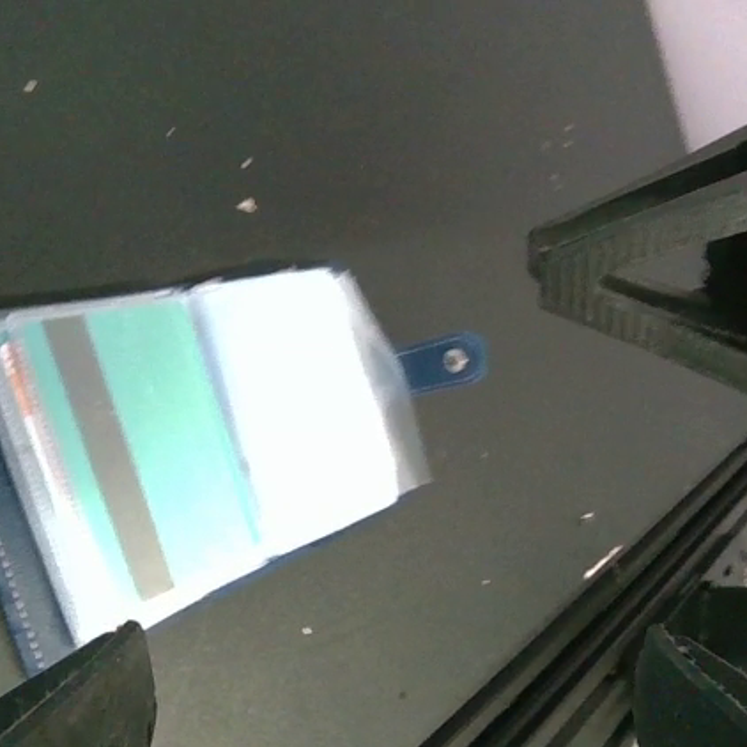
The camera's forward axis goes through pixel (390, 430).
### Assuming camera axes x right, y down, z forward, what's the position vector of the teal credit card with respect to the gripper fingertips, in cm?
(-7.9, -4.5, 11.1)

